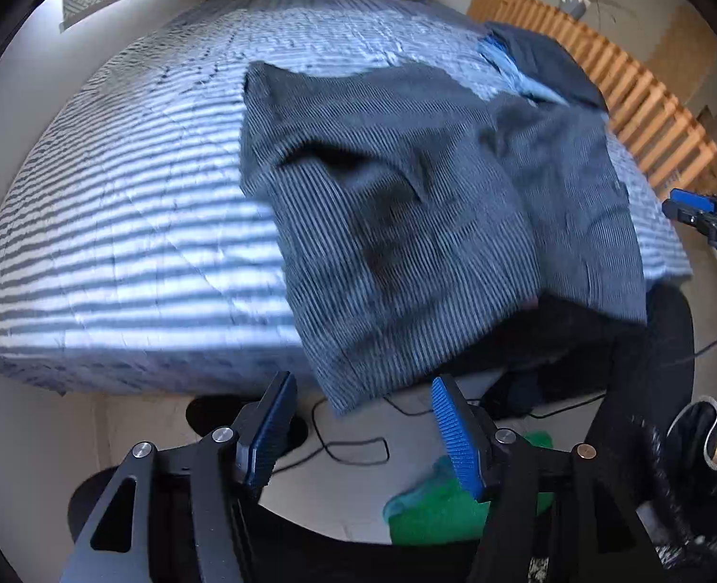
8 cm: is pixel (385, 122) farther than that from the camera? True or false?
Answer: True.
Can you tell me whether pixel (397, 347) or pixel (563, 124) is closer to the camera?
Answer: Pixel (397, 347).
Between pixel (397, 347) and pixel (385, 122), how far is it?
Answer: About 16.3 cm.
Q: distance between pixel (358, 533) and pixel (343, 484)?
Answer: About 12.1 cm.
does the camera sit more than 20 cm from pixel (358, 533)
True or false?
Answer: True.
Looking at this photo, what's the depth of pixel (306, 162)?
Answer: About 16.2 cm.
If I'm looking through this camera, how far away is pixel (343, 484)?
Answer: About 49.0 cm.
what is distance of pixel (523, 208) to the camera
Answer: About 16.2 cm.
